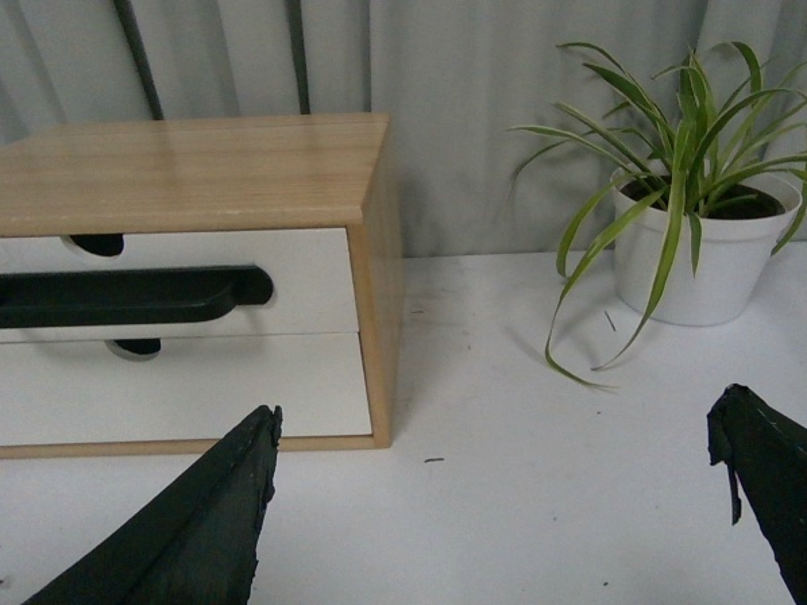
Projected onto the approach axis, the distance from the fingertips to the handle comes to 20.7 centimeters.
The side-to-side move that centers the gripper on the handle is 20.6 centimeters left.
